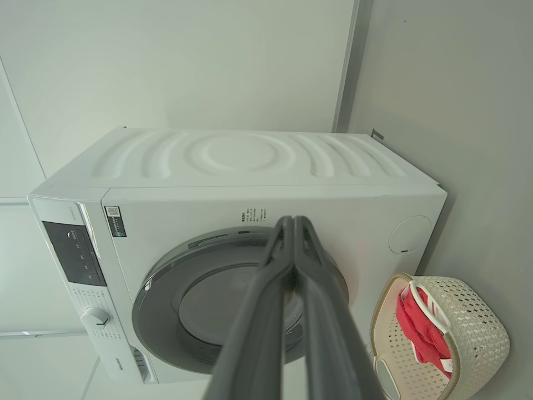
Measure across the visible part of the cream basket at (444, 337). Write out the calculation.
True size ≈ 27.9 cm
Edges: (371, 337), (507, 337)
Size in pixels = 507 - 371 = 136 px
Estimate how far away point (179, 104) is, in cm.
88.5
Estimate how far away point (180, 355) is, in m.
0.61
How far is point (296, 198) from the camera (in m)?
0.47
